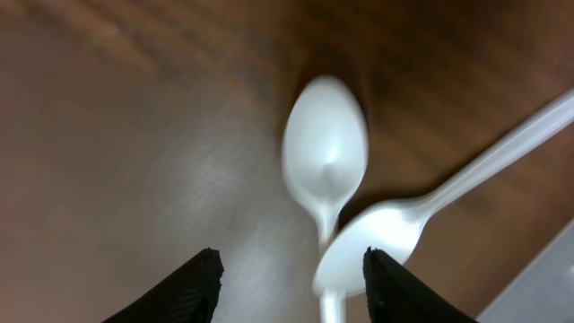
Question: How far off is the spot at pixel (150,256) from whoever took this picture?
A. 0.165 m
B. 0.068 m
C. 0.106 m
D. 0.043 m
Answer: A.

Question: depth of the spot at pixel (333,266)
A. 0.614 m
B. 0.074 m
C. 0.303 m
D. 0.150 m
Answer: D.

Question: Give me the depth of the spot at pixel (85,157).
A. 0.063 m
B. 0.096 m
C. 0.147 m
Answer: C.

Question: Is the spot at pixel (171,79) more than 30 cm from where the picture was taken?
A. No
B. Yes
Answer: A.

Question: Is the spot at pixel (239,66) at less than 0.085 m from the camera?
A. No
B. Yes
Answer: A.

